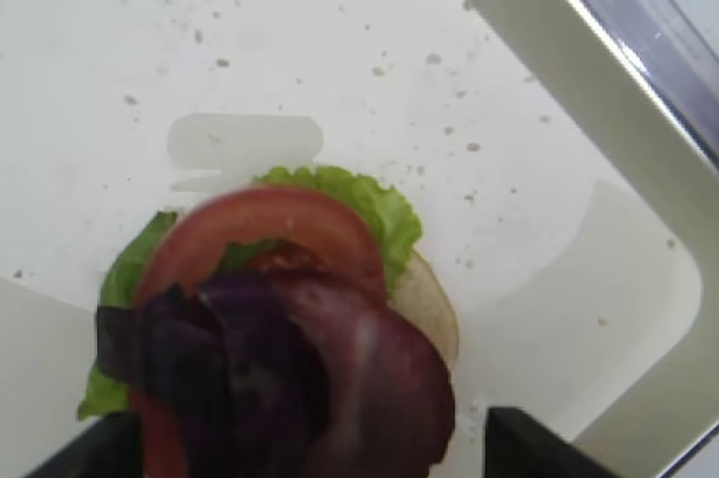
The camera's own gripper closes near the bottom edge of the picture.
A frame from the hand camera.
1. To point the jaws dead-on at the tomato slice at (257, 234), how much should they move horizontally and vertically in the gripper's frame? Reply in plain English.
To point right at the tomato slice at (257, 234), I need to shift 1 centimeter left and 3 centimeters up.
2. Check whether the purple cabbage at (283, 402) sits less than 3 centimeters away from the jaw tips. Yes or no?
Yes
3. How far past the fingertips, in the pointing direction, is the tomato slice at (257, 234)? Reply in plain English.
The forward offset of the tomato slice at (257, 234) from the gripper's fingertips along the tool axis is 5 centimeters.
